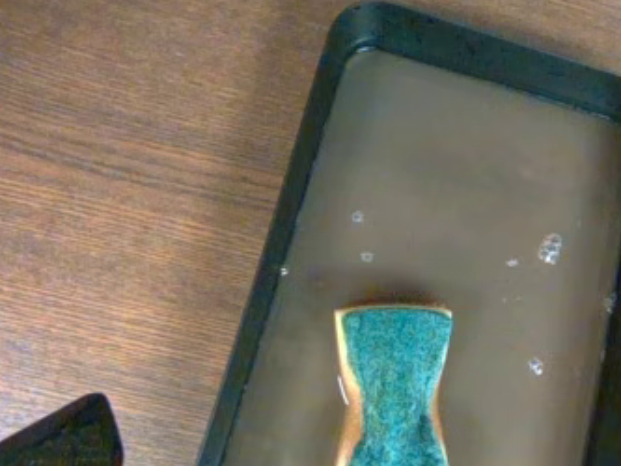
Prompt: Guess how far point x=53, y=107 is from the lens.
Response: Somewhere near 327 millimeters.

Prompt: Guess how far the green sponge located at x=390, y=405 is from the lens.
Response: Somewhere near 272 millimeters.

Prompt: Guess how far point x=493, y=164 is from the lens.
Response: Somewhere near 314 millimeters.

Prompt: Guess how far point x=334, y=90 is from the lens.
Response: Somewhere near 322 millimeters.

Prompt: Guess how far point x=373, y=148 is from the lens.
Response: Somewhere near 318 millimeters.

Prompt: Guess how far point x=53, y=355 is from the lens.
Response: Somewhere near 307 millimeters.

